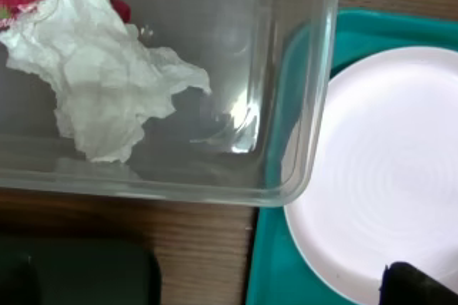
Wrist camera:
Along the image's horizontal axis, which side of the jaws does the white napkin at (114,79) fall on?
Left

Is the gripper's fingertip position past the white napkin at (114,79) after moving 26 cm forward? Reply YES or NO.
YES

